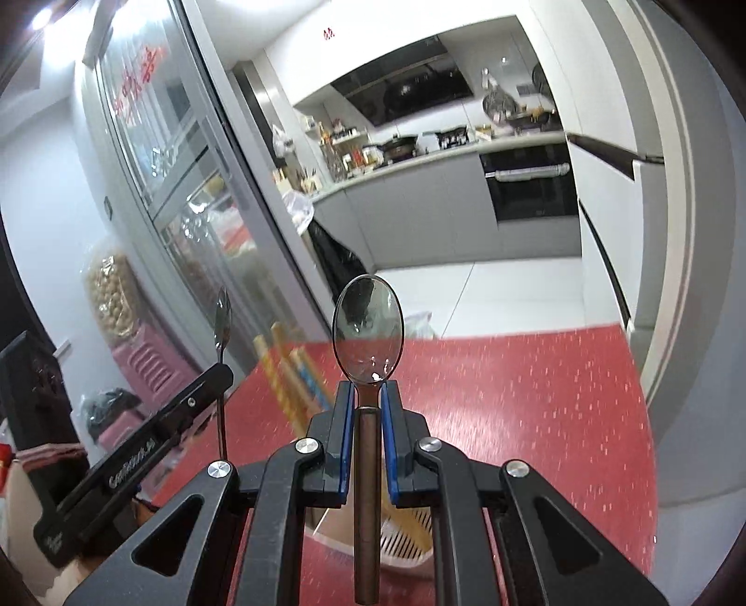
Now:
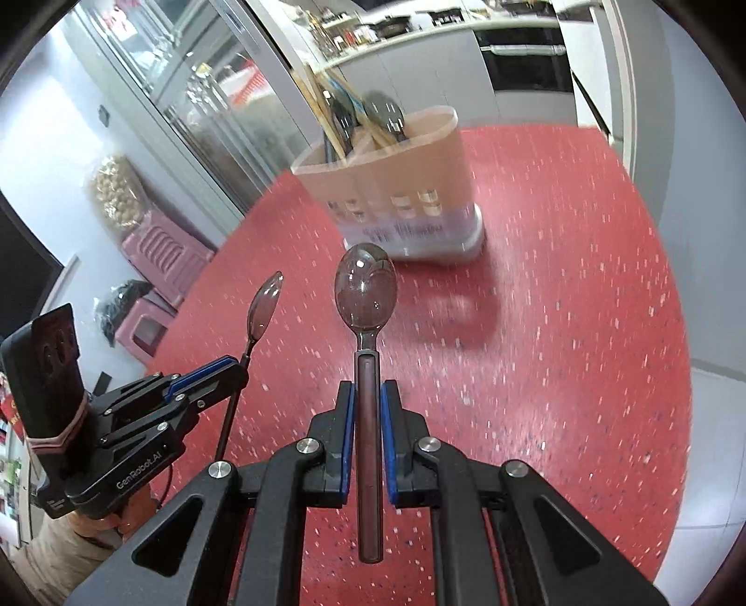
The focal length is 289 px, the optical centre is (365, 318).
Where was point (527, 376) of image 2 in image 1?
out of view
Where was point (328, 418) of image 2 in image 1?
on the gripper
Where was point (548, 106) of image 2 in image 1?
[549, 236]
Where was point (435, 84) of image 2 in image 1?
[439, 217]
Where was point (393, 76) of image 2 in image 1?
[398, 206]
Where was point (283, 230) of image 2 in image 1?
[262, 453]
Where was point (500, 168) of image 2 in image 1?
[505, 428]
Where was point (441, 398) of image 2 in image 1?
out of view
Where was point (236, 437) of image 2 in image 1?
out of view
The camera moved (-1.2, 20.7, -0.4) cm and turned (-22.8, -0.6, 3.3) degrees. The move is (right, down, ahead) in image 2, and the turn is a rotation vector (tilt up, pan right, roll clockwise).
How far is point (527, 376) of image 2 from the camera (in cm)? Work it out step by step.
In image 1: out of view, so can't triangulate
Depth ≈ 18.5 cm
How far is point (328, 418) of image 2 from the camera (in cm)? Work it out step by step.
In image 1: it moves with the camera, so can't triangulate
Depth ≈ 9.6 cm
